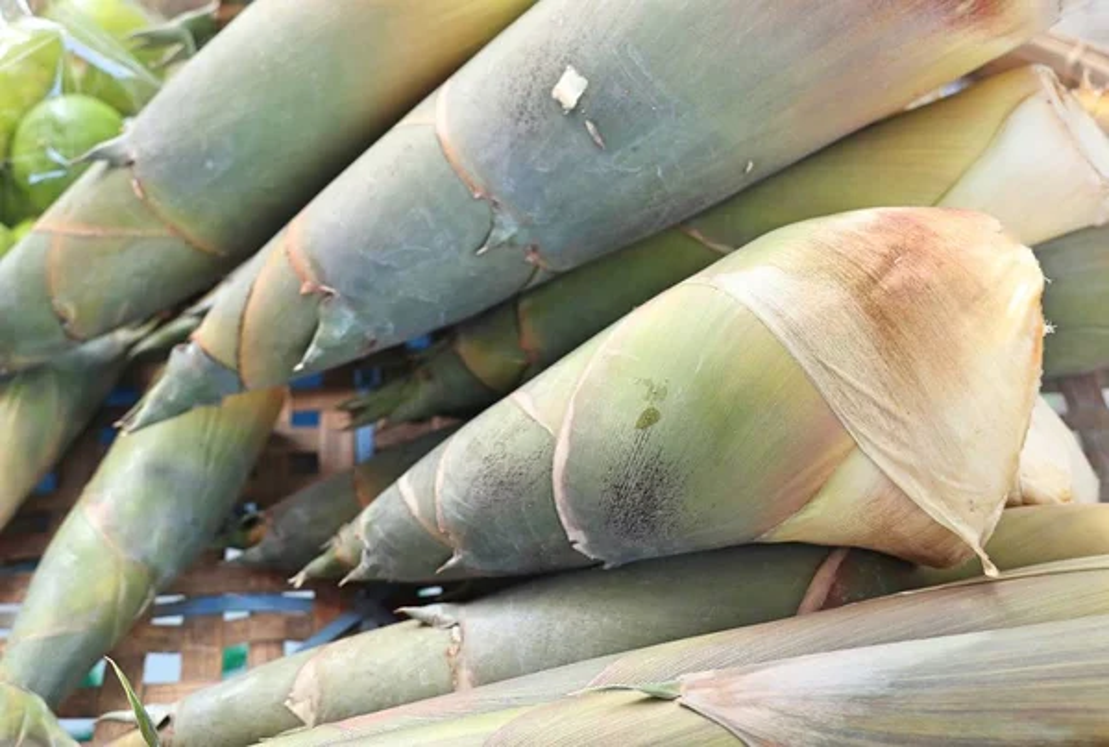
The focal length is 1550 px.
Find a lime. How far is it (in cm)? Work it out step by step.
Position in the image: (58, 143)
Endpoints: (19, 185), (98, 100)
Size in the image = √((98 − 19)² + (185 − 100)²) = 116 px
Actual size ≈ 4.2 cm
Depth = focal length × actual size / size in the image = 1550 × 4.2 / 116 = 56.1 cm
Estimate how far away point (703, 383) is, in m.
0.371
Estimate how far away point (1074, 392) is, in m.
0.532
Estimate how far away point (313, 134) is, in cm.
45.7
